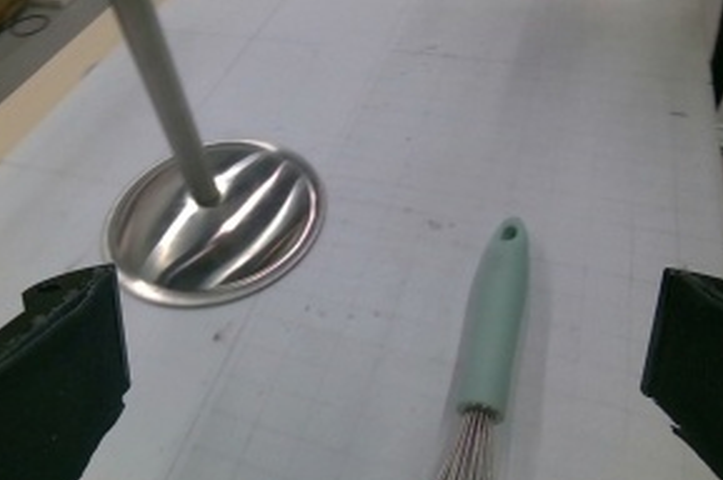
(1) Guess how far the handle located at [496, 288] is from the lens. Round it.
Solution: Close to 28cm.
(2) Check whether the width of the handle located at [496, 288] is under 1cm. True or false?
Solution: False.
